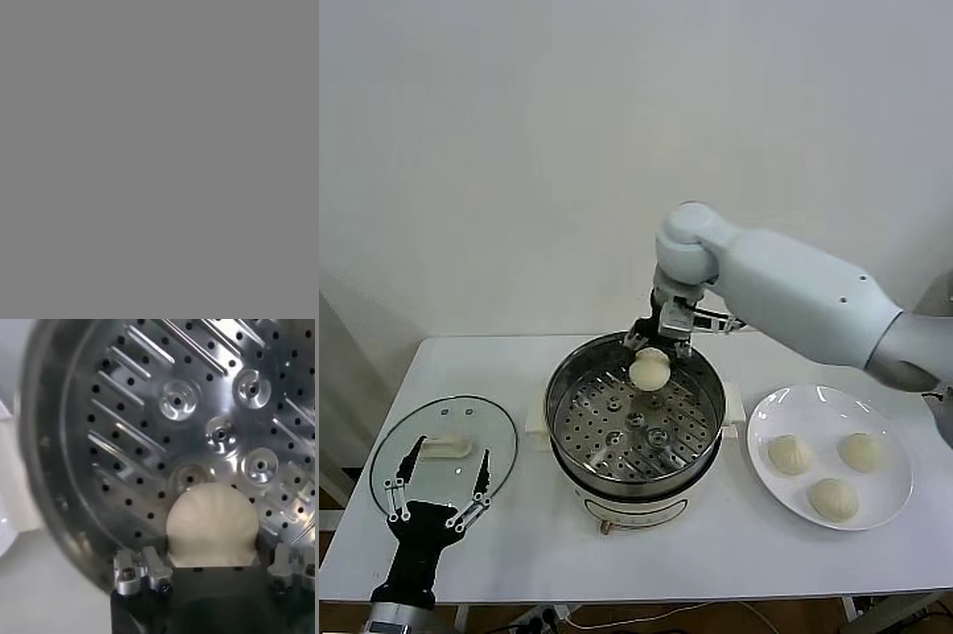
[INFO] shallower of the bun at 211,525 and the steel floor at 221,430: The bun.
[INFO] the spot at 100,553 range from camera: 24.7 cm.
[INFO] depth of the spot at 54,541: 21.3 cm.
